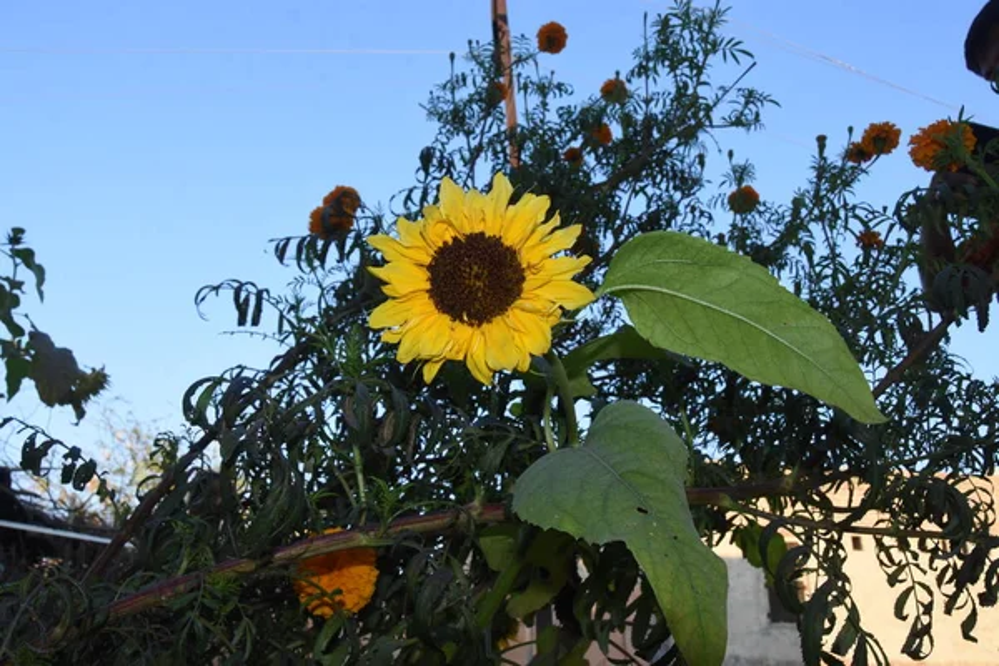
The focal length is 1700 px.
Query: Determine whether the dark brown sunflower center is positioned at a distance of less than 40 cm from the camera.
Result: No.
Query: How far is it from the orange marigold flower at (x=337, y=580) over to the dark brown sunflower center at (x=475, y=278)?
Result: 28.0 cm.
Query: How much farther away does the orange marigold flower at (x=337, y=580) sit than the green leaf at (x=736, y=318)?
Result: 26.5 cm.
Query: From the sunflower at (x=477, y=280), how far is the green leaf at (x=736, y=318)?
Result: 14.9 cm.
Query: Checking: how far is the sunflower at (x=477, y=280) from my camera right now?
Result: 89.3 cm.
